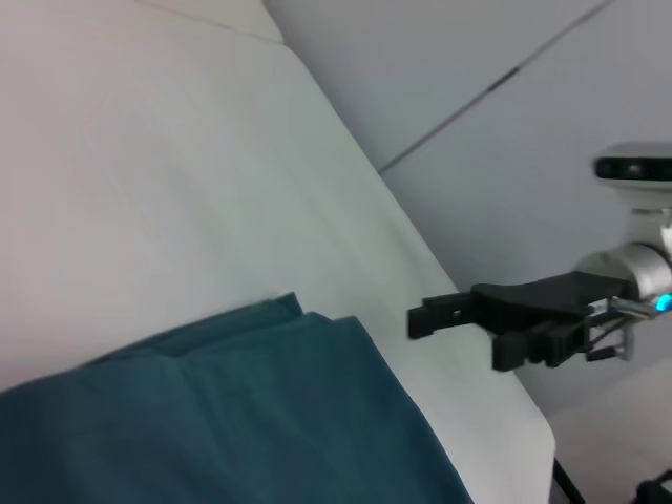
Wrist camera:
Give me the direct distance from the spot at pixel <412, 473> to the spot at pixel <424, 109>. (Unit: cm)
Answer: 53.8 cm
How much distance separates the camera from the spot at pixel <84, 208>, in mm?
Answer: 352 mm
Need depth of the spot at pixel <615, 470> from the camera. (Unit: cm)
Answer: 247.8 cm
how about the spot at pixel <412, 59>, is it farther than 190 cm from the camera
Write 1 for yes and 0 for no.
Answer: 0
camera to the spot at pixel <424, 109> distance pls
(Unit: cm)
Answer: 81.7 cm
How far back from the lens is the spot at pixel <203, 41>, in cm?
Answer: 61.4 cm
